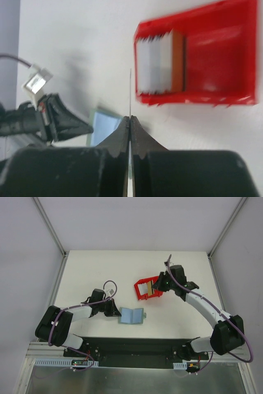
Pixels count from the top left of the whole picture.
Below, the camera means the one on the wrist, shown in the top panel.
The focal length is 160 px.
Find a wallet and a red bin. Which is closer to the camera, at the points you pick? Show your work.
Wallet: at (102, 122), depth ≈ 38.4 cm
Red bin: at (193, 99), depth ≈ 20.4 cm
Compare the depths: 20.4 < 38.4
Answer: red bin
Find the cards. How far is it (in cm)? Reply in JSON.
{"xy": [157, 67], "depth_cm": 25.0}
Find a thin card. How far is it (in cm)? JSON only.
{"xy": [130, 91], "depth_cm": 35.6}
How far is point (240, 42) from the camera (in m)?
0.239
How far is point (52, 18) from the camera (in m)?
0.473
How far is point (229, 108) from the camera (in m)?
0.266
